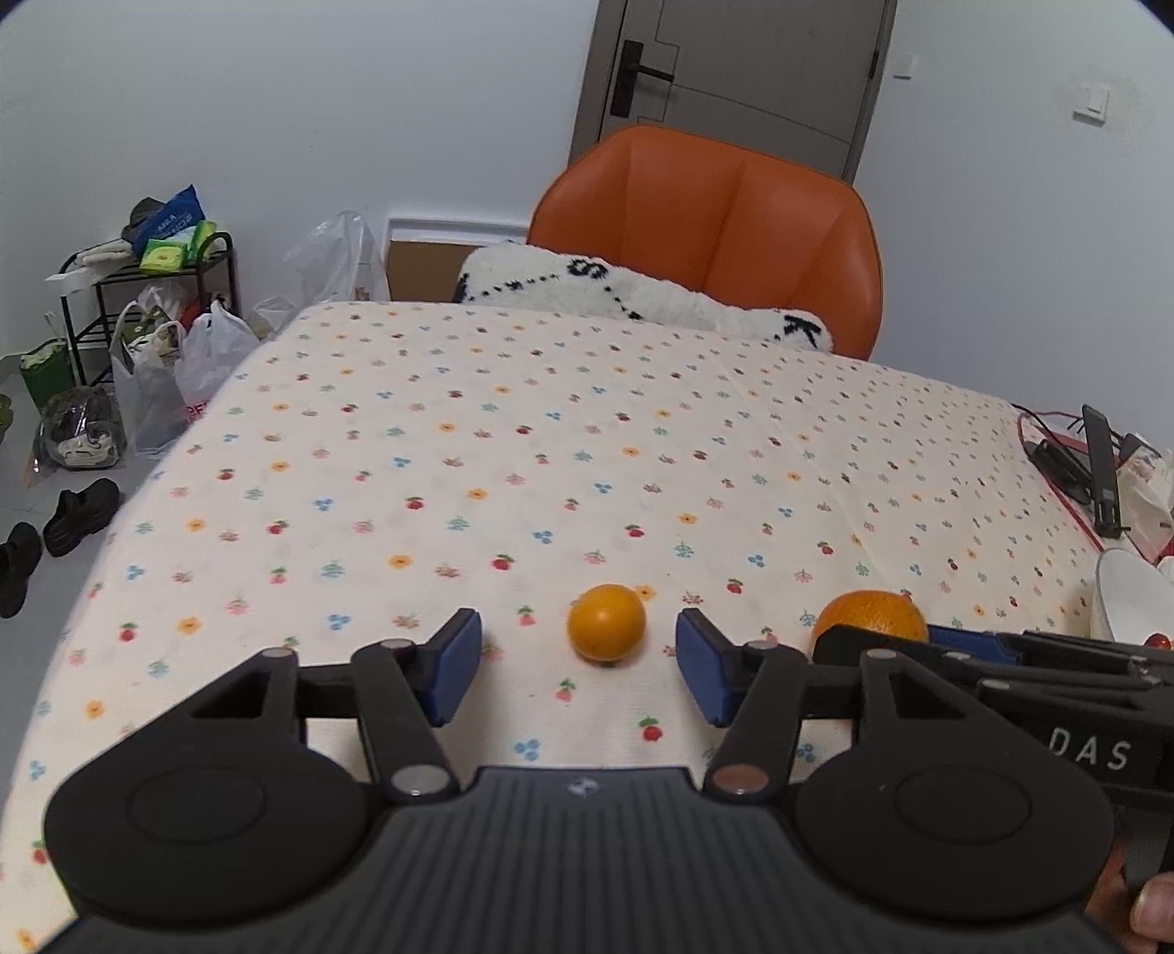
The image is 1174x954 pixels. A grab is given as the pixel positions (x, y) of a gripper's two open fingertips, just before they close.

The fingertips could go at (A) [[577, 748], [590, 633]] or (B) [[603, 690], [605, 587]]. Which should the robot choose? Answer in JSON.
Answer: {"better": "B", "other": "finger_hits_object"}

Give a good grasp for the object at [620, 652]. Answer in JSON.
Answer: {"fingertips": [[536, 682], [660, 595]]}

